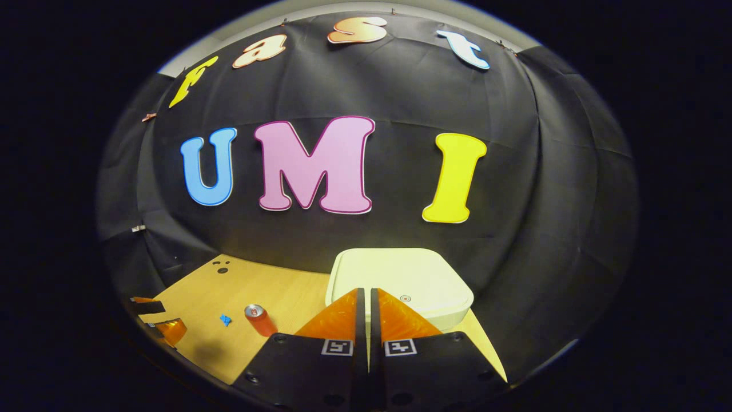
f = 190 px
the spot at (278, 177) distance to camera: 19.3 inches
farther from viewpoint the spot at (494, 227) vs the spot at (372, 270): the spot at (494, 227)
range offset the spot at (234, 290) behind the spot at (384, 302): 15.4 inches
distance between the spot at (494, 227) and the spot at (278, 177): 29.3 inches
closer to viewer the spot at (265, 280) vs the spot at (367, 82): the spot at (367, 82)
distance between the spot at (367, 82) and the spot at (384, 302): 21.4 inches
